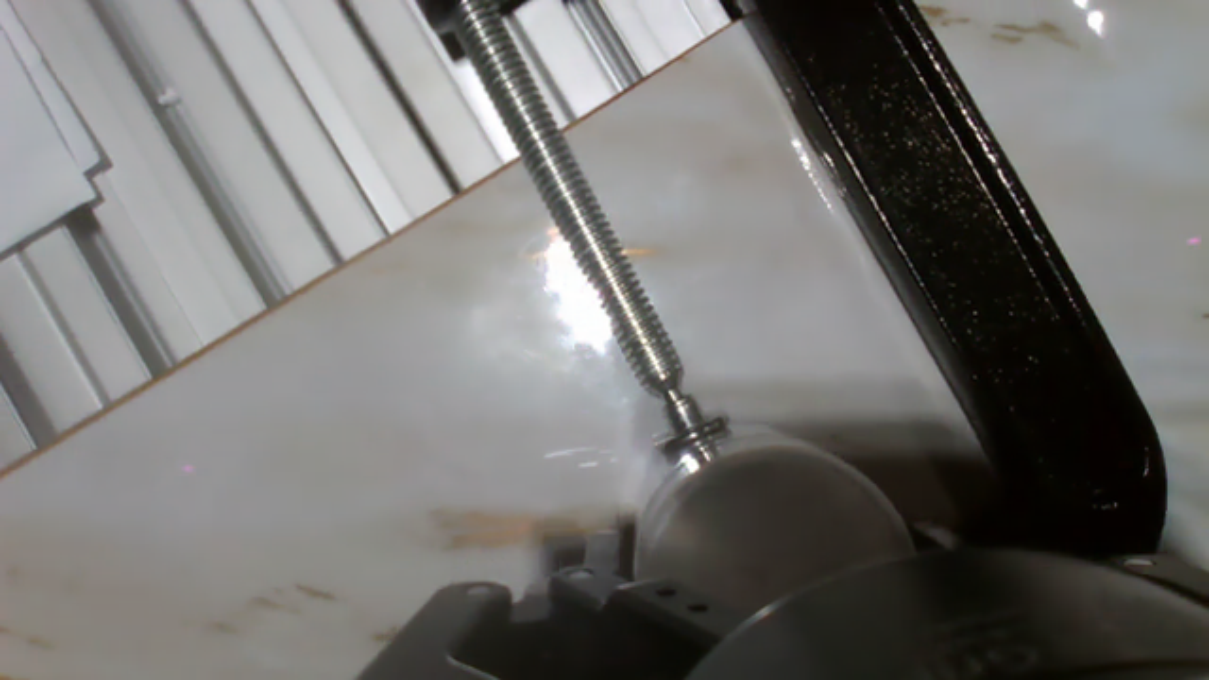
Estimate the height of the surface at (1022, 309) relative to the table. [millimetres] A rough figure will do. 15
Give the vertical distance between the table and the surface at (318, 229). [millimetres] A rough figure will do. 0
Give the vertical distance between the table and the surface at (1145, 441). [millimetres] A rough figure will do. 17
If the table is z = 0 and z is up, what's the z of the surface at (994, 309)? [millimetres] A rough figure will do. 15
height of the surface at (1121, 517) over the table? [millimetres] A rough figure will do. 15
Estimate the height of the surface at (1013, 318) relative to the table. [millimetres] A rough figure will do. 15
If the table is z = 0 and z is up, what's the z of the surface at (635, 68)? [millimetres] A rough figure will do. 0
